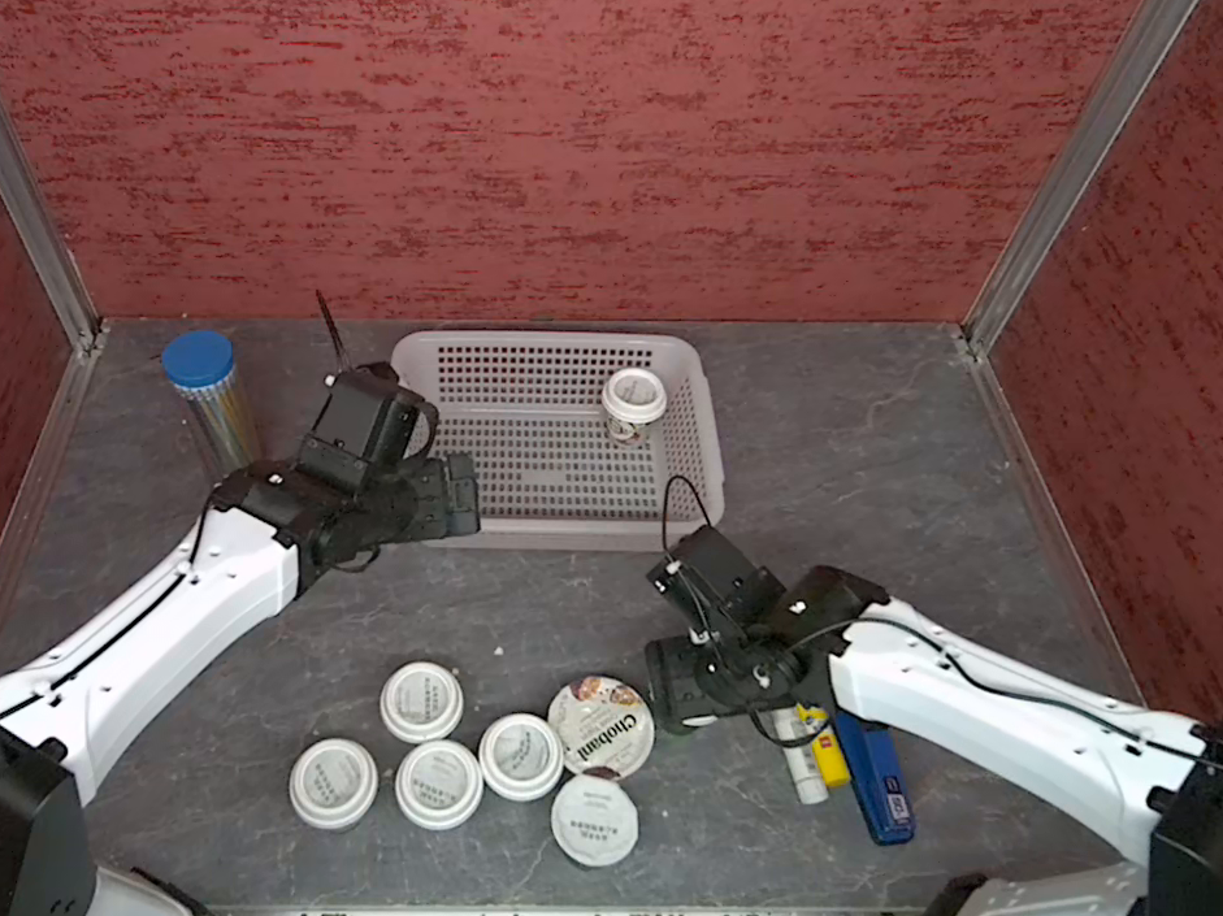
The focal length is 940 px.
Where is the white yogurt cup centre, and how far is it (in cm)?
(523, 755), 82.0 cm
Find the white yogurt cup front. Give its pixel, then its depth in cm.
(592, 821), 78.2 cm
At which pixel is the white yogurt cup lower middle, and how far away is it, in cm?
(438, 784), 80.0 cm
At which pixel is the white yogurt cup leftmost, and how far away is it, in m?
(334, 784), 0.801 m
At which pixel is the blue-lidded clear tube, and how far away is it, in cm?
(202, 363), 91.1 cm
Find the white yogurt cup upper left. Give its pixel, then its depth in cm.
(419, 702), 84.6 cm
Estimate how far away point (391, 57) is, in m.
0.97
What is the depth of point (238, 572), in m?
0.54
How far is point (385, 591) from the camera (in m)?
0.99
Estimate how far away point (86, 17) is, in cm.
94.8
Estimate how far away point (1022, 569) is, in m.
1.01
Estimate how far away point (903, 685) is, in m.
0.54
